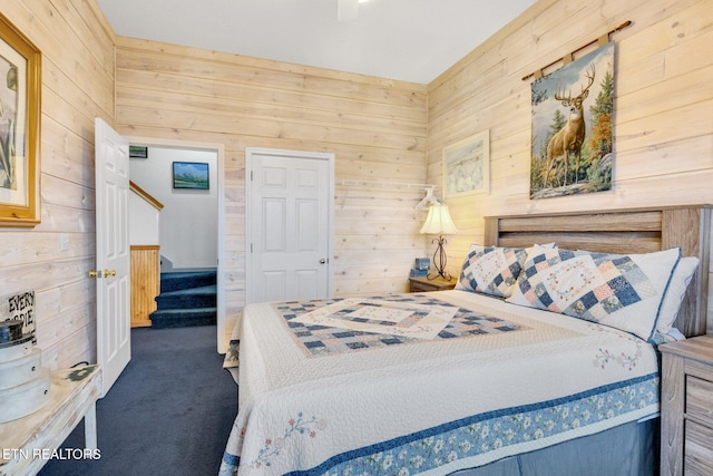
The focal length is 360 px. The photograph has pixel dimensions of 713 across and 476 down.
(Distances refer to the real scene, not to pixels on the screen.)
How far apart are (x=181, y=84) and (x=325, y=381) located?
3.24 meters

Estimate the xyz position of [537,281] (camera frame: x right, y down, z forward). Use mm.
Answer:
(1057, 254, 2086)

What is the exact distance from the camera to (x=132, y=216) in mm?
4734

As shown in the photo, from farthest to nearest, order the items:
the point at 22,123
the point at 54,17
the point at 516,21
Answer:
the point at 516,21 → the point at 54,17 → the point at 22,123

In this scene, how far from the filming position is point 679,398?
1.45m

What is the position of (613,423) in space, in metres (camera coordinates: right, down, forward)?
(1.06, 0.76, 1.48)

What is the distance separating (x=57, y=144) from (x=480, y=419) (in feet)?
8.98

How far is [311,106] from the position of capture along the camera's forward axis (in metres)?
3.69

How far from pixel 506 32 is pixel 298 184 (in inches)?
89.7

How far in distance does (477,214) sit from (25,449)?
3.18 meters

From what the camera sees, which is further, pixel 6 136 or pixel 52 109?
pixel 52 109

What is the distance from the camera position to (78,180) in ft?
8.23

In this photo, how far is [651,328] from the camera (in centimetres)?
157

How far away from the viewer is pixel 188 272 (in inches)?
205

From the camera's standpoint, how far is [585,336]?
1563mm

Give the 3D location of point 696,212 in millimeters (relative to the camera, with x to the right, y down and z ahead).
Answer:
(1592, -120, 1671)

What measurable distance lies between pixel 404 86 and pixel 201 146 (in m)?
2.27

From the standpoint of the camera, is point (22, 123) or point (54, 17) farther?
point (54, 17)

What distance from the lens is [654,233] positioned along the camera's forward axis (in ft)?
6.22

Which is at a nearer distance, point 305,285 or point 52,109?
point 52,109

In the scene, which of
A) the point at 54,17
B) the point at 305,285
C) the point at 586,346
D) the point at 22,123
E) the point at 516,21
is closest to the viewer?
the point at 586,346

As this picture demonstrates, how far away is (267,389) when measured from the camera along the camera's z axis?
1103mm

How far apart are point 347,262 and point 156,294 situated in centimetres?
258
